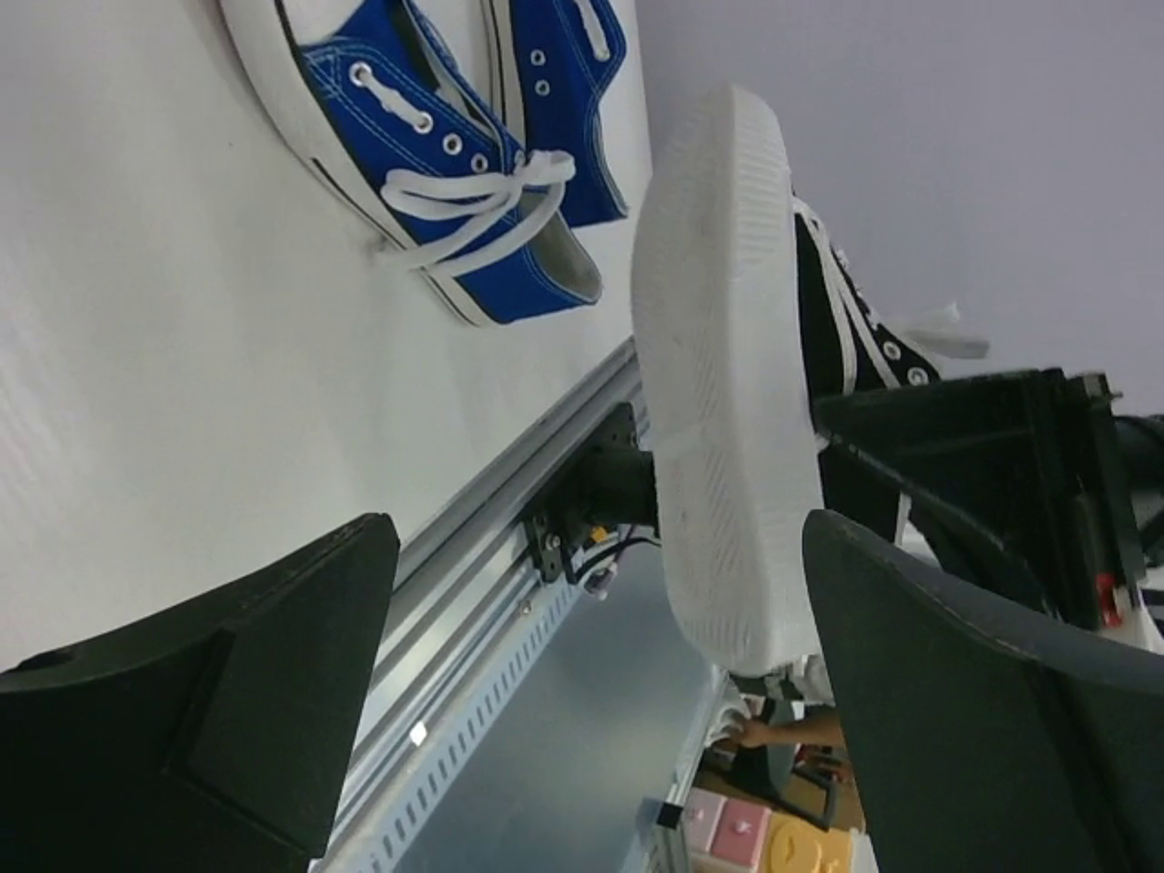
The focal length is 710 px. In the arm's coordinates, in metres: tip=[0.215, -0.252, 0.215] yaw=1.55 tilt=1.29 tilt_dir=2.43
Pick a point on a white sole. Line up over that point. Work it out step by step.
White sole: pixel (260, 28)
Where the gripper would land: (55, 487)
Error right in the picture ≈ 0.060 m
Error up in the picture ≈ 0.174 m
Picture right, in the arm's axes = (cos(yaw), sin(yaw)) = (cos(1.55), sin(1.55)) = (0.021, 1.000)
Picture up, in the arm's axes = (-sin(yaw), cos(yaw)) = (-1.000, 0.021)
Move = error right × picture right + error up × picture up = 0.060 × (0.021, 1.000) + 0.174 × (-1.000, 0.021) = (-0.173, 0.064) m
Target = tip + move = (0.215, -0.252) + (-0.173, 0.064) = (0.042, -0.188) m
Distance to move = √((-0.173)² + 0.064²) = 0.184 m
Already lined up (within 0.02 m)? 0.184 ≥ 0.02, so no
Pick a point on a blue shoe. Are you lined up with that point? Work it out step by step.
Blue shoe: pixel (357, 80)
Where the gripper would land: (55, 487)
Error right in the picture ≈ 0.096 m
Error up in the picture ≈ 0.165 m
Picture right, in the arm's axes = (cos(yaw), sin(yaw)) = (cos(1.55), sin(1.55)) = (0.021, 1.000)
Picture up, in the arm's axes = (-sin(yaw), cos(yaw)) = (-1.000, 0.021)
Move = error right × picture right + error up × picture up = 0.096 × (0.021, 1.000) + 0.165 × (-1.000, 0.021) = (-0.163, 0.099) m
Target = tip + move = (0.215, -0.252) + (-0.163, 0.099) = (0.052, -0.153) m
Distance to move = √((-0.163)² + 0.099²) = 0.191 m
Lined up (within 0.02 m)? 0.191 ≥ 0.02, so no
